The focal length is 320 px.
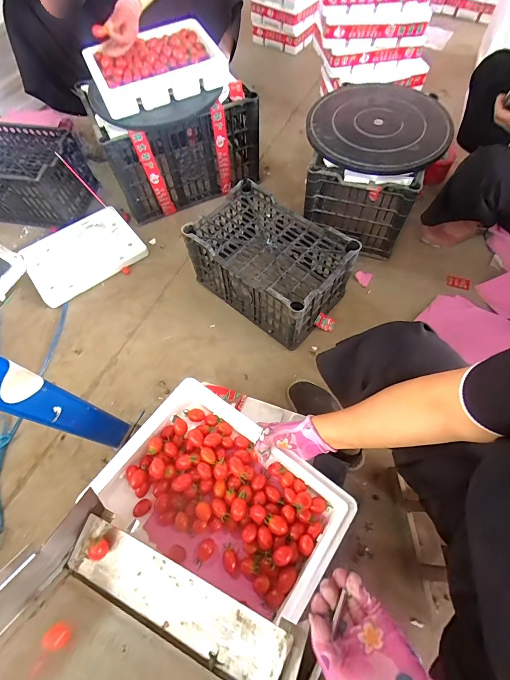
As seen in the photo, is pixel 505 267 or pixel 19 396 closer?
pixel 19 396

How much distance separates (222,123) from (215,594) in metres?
1.07

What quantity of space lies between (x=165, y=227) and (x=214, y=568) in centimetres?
97.6

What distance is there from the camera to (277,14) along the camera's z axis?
130.4cm

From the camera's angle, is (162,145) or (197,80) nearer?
(197,80)

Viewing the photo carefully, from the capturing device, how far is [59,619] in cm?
38.6

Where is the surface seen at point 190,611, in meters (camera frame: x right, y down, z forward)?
(-0.078, 0.329, 0.393)

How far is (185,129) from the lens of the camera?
0.91 metres

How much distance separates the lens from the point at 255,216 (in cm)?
88.8

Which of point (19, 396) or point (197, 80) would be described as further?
point (197, 80)

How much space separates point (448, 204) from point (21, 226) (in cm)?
132.2

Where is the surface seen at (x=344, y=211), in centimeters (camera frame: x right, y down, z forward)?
(25.9, -37.2, 94.1)

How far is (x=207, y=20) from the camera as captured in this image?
1.06 metres

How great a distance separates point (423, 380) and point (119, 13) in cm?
110.0

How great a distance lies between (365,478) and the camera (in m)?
0.77

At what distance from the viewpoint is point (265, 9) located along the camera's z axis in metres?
1.33

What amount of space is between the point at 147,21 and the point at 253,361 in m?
1.27

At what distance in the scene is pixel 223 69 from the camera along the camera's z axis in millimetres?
861

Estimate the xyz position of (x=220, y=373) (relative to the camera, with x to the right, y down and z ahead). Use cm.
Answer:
(-9.5, 9.2, 89.9)

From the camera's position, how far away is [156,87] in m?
0.83

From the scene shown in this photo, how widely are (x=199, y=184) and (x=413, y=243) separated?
73.4 cm

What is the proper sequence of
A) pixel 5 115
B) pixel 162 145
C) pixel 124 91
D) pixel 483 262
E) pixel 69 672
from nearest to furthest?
pixel 69 672, pixel 124 91, pixel 162 145, pixel 483 262, pixel 5 115

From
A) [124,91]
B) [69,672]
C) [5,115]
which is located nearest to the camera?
[69,672]
